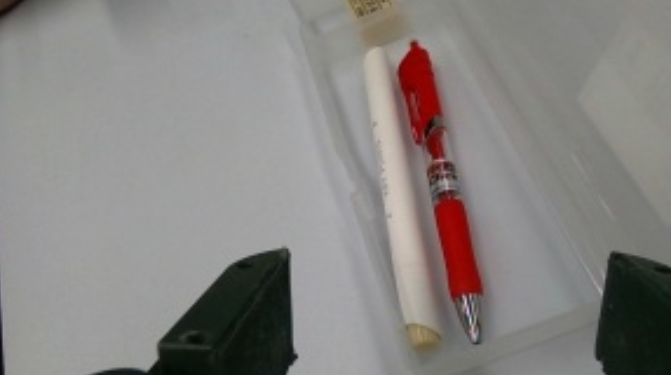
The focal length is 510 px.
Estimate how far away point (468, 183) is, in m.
0.21
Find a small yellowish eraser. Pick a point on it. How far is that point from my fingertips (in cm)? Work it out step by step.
Where the fingertips would meet: at (436, 275), depth ~ 11.2 cm
Small yellowish eraser: at (374, 5), depth ~ 25.1 cm
Forward = object depth - fingertip depth = 25.1 - 11.2 = 13.9 cm
Right of the fingertips ~ -1.9 cm
Down from the fingertips ~ -12.5 cm
Total distance = sqrt(forward**2 + right**2 + down**2) = sqrt(13.9**2 + (-1.9)**2 + (-12.5)**2) = 18.8 cm
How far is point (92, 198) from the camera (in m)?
0.25
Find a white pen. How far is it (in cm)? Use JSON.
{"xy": [404, 228], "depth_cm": 18.9}
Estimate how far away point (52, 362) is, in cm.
21.4
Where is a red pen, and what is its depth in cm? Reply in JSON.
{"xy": [416, 71], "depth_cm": 22.6}
